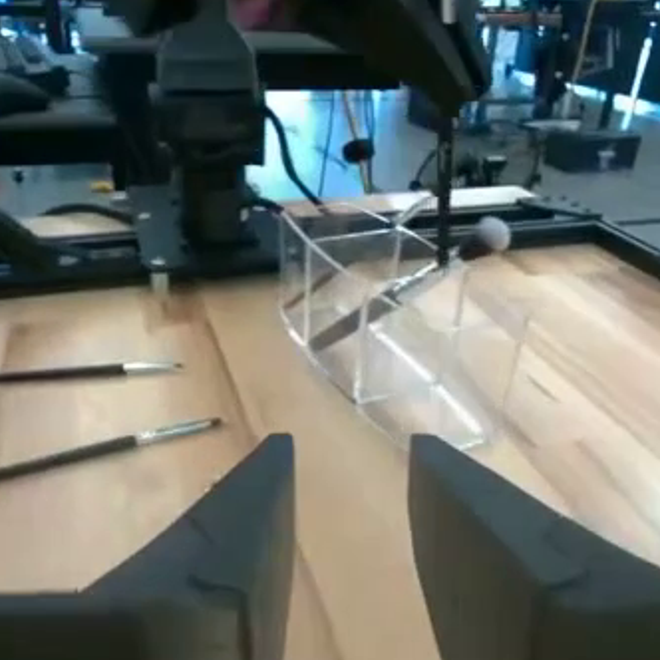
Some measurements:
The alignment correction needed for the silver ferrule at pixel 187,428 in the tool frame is 7 cm left and 11 cm down.
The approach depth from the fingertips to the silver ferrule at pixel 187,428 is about 22 cm.
